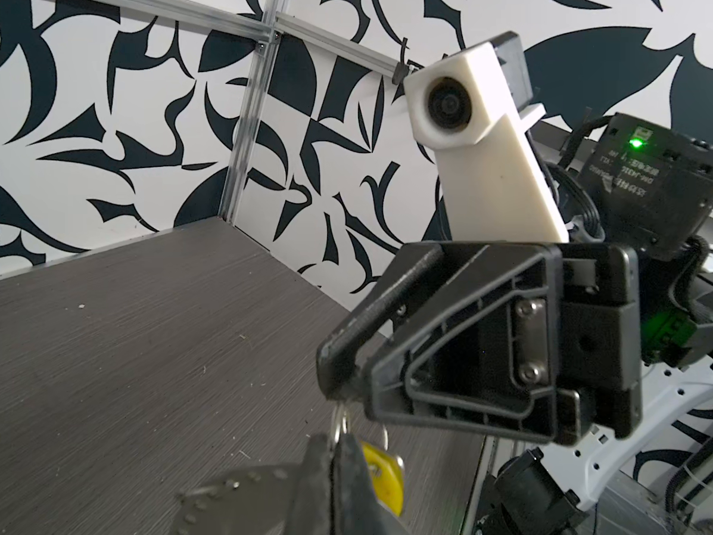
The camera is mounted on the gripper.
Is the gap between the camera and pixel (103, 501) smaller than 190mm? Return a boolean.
False
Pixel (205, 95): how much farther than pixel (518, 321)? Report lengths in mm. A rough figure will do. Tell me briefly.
Relative to the camera, pixel (205, 95) is deeper than pixel (518, 321) by 627mm.
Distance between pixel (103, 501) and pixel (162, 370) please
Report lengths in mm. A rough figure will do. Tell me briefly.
The direct distance between pixel (103, 501) and pixel (162, 370) works out to 172mm.
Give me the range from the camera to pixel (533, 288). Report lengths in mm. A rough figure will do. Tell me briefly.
The distance between the lens and pixel (533, 288) is 145mm.
